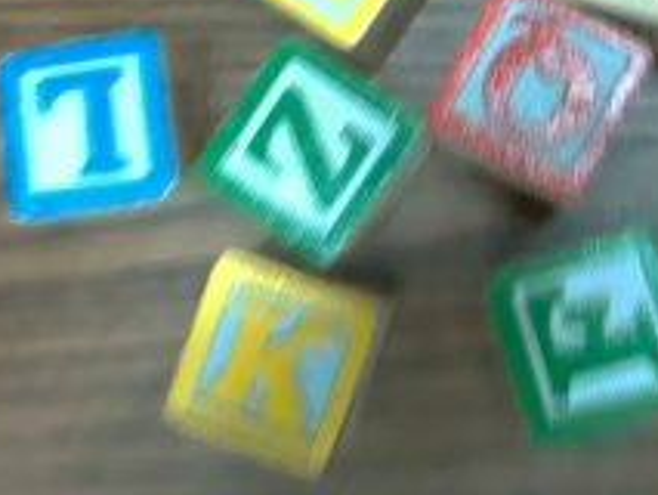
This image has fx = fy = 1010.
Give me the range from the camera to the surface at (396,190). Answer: 18.3 centimeters.
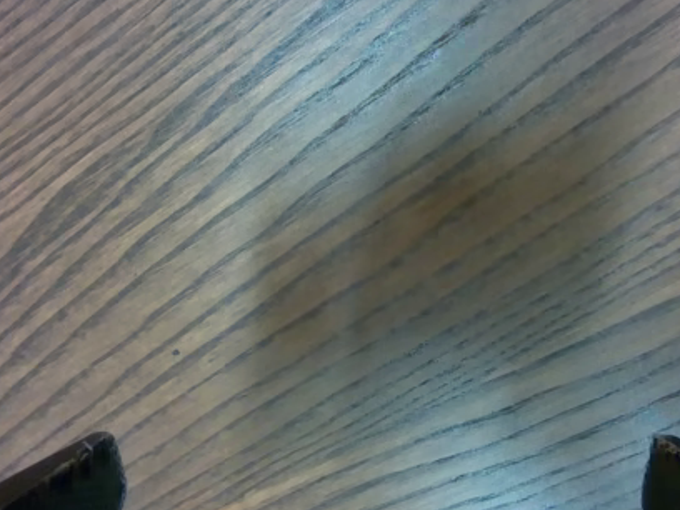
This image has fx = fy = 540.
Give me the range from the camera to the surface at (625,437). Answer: 15.9 centimeters.
